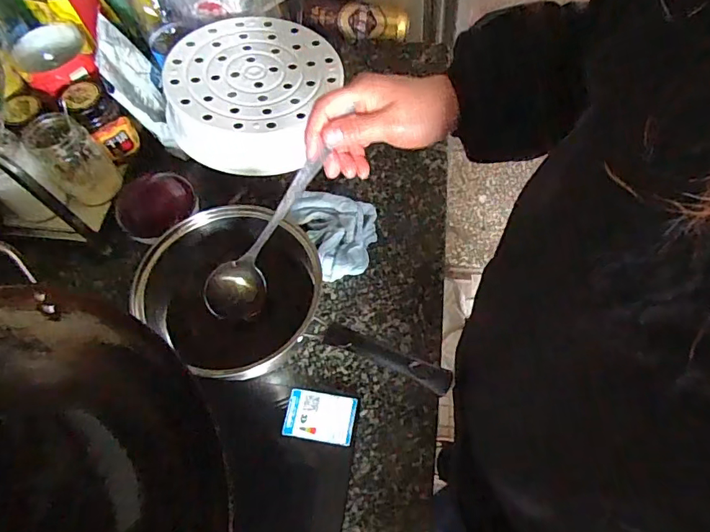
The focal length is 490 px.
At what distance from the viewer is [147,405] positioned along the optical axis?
0.498 metres

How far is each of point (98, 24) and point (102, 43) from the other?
0.108 feet

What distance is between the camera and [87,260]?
23.27 inches

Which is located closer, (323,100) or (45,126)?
(323,100)

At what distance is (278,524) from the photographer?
51.3 cm

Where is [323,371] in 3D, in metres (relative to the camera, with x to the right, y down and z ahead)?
(-0.034, 0.114, 0.524)

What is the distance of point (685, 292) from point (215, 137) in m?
0.502

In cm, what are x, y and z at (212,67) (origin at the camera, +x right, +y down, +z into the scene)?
(-17.4, -24.3, 59.5)

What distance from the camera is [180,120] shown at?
1.888 feet

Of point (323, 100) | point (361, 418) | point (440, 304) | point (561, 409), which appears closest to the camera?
point (561, 409)

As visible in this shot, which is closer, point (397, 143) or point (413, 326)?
point (397, 143)

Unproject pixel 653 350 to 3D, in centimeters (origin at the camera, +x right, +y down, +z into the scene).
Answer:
(11.0, 3.1, 18.0)

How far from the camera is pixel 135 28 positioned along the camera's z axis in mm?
685

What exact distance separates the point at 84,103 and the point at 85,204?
0.394 feet

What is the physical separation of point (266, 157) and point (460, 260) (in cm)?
99.1

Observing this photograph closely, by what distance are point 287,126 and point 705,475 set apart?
491mm

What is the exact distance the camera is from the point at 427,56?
2.468 ft

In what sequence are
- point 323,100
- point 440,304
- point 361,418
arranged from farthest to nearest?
point 440,304 → point 361,418 → point 323,100

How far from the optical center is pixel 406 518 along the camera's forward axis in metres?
0.456

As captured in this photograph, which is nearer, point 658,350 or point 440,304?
point 658,350

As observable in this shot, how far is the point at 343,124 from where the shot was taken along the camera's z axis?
0.383m

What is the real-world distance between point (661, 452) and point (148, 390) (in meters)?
0.466

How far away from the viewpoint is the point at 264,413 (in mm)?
556
